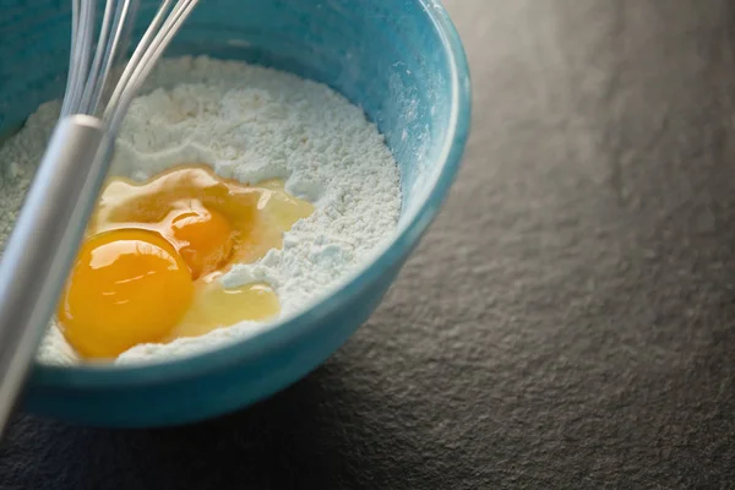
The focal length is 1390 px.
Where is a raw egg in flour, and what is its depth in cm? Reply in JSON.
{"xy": [173, 259], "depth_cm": 41.5}
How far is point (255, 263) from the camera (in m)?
0.414
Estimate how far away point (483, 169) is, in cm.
50.3
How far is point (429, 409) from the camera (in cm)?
42.9
